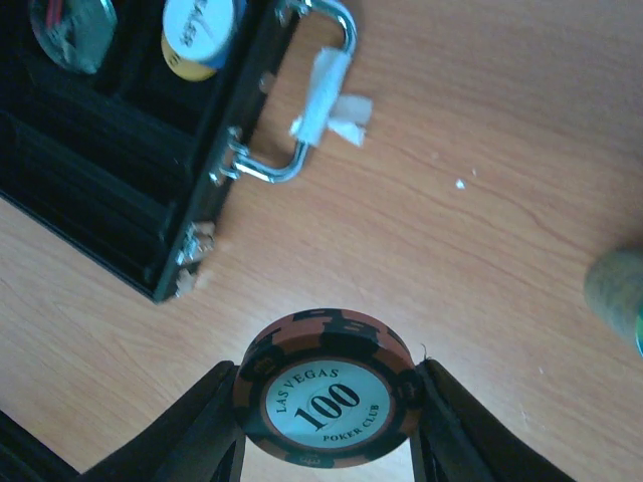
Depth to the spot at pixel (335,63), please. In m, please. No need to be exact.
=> 0.21
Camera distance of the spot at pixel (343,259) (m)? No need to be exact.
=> 0.23
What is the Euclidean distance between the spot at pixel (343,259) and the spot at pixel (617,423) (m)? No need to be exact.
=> 0.16
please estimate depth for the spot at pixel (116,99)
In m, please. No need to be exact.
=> 0.25
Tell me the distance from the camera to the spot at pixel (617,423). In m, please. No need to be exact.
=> 0.20
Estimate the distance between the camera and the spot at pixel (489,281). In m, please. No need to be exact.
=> 0.21
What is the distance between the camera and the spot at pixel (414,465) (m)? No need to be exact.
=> 0.05
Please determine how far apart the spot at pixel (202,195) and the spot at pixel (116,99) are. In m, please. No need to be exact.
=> 0.09
